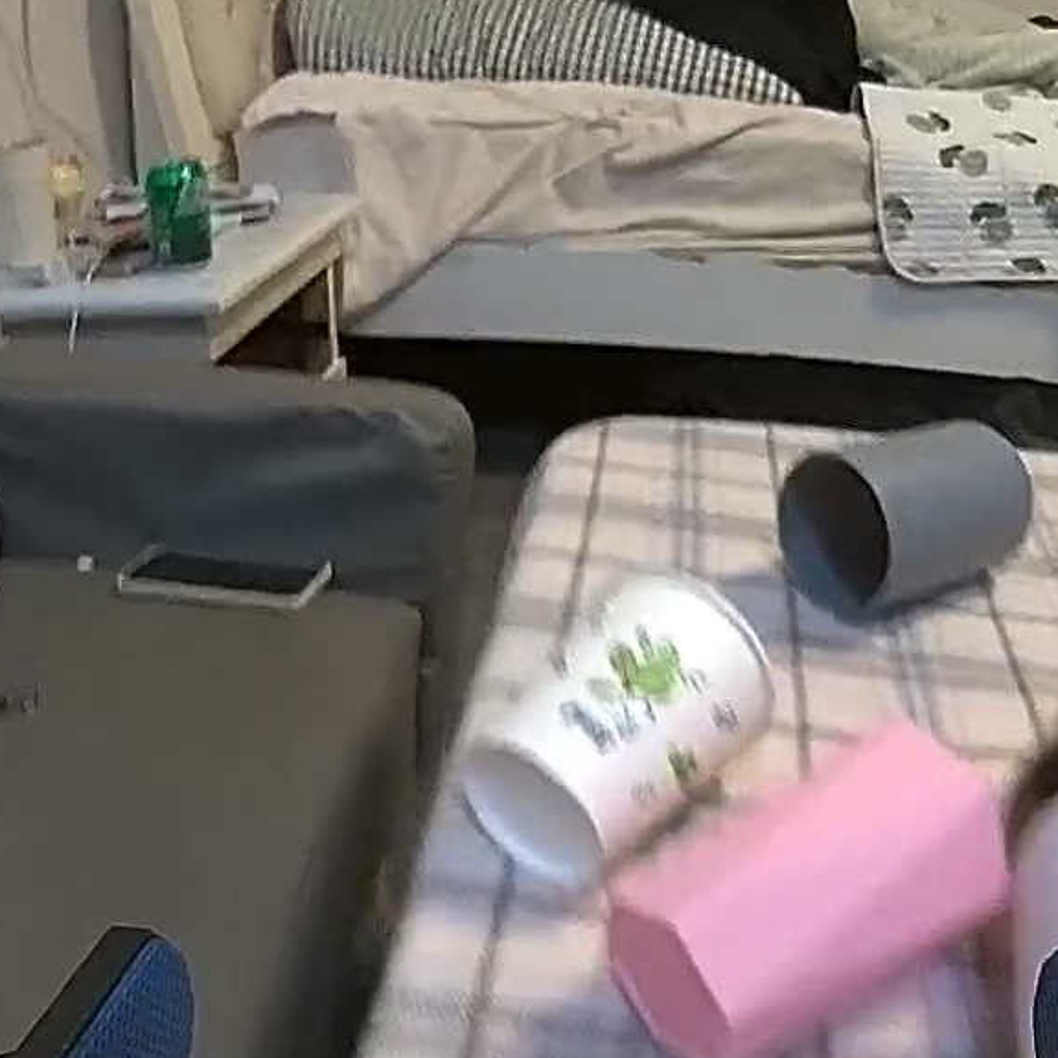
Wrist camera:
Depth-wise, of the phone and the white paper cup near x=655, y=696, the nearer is the white paper cup.
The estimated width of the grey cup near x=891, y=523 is 0.068 m.
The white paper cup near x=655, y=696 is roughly 0.053 m across.
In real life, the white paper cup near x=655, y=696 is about 0.102 m long.
